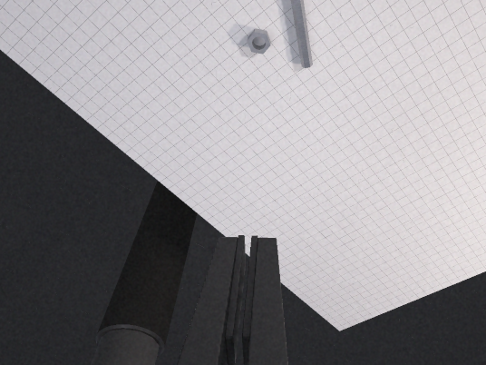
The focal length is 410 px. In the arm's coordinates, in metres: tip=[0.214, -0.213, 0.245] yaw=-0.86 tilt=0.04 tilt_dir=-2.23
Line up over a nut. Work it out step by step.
Nut: at (257, 47)
Spot straight below the gripper: (266, 36)
Error right in the picture ≈ -0.008 m
Error up in the picture ≈ -0.011 m
Picture right, in the arm's axes = (cos(yaw), sin(yaw)) = (cos(-0.86), sin(-0.86)) = (0.652, -0.758)
Picture up, in the arm's axes = (-sin(yaw), cos(yaw)) = (0.758, 0.652)
Move = error right × picture right + error up × picture up = -0.008 × (0.652, -0.758) + (-0.011) × (0.758, 0.652) = (-0.014, -0.001) m
Goal = tip + move = (0.214, -0.213) + (-0.014, -0.001) = (0.200, -0.214) m
Length of the move = √((-0.014)² + (-0.001)²) = 0.014 m
Lined up to begin with (within 0.02 m)? 0.014 < 0.02, so yes
